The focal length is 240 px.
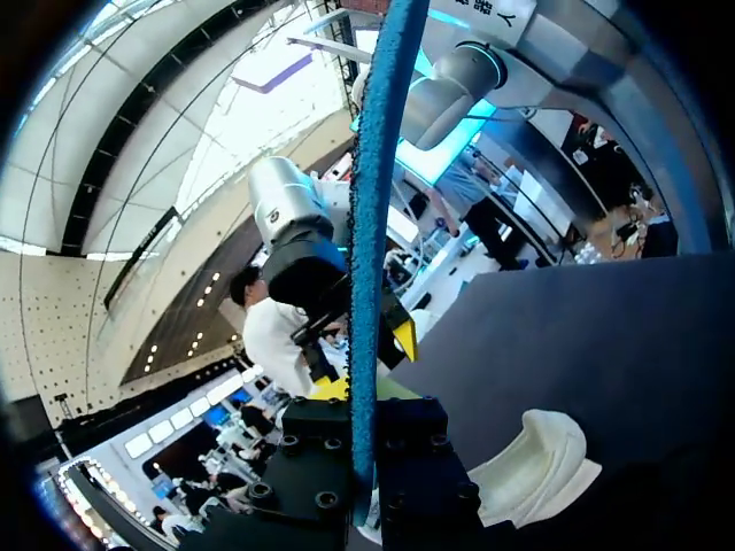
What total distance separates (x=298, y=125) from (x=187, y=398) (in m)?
7.887

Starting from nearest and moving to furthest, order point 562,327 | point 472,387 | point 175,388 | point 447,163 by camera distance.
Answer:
point 562,327, point 472,387, point 447,163, point 175,388

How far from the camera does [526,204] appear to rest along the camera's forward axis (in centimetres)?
158.7

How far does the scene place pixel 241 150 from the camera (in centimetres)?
430.9

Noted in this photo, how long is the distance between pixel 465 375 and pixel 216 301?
24.196 feet

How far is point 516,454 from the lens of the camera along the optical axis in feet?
0.526

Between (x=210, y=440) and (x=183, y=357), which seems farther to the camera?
(x=183, y=357)

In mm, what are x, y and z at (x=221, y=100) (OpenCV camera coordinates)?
(-2715, -3407, 3002)

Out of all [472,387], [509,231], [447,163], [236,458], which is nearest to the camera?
[472,387]

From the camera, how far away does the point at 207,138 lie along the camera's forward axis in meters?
3.498

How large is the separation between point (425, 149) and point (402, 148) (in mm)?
1105

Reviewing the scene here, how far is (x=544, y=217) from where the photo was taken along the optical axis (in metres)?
1.449

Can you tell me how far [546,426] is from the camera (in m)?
0.130

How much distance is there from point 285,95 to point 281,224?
536.4 cm

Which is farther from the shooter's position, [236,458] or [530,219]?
[236,458]

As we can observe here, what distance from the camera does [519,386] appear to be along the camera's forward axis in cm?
32.5

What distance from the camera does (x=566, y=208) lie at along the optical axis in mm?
1337

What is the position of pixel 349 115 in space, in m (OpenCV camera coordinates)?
(-0.398, -4.230, 5.148)

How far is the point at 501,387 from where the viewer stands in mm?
366

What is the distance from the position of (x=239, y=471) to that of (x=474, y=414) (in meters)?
5.544

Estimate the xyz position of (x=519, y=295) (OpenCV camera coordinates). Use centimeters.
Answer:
(39.9, 3.7, 53.8)

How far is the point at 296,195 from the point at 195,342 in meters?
8.432
